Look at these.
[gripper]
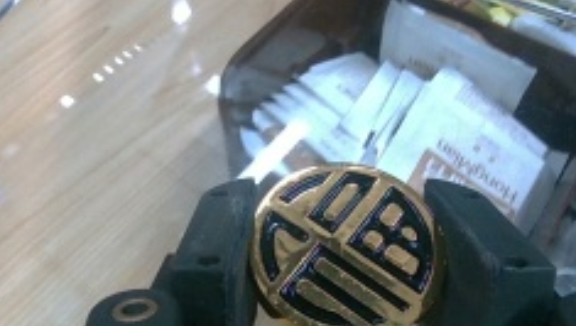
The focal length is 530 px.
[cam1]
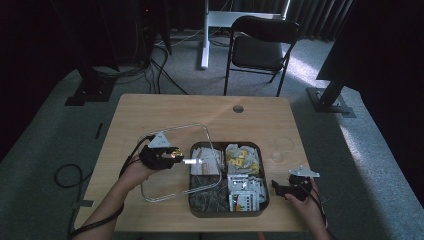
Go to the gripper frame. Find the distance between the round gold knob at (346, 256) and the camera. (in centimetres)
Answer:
The depth is 9.0 centimeters.
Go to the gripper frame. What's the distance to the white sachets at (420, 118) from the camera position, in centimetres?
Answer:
Close to 21.6 centimeters.
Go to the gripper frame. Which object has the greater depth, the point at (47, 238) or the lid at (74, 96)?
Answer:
The lid at (74, 96) lies farther out.
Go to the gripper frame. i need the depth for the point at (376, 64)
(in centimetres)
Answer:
Somewhere near 26.6 centimeters.
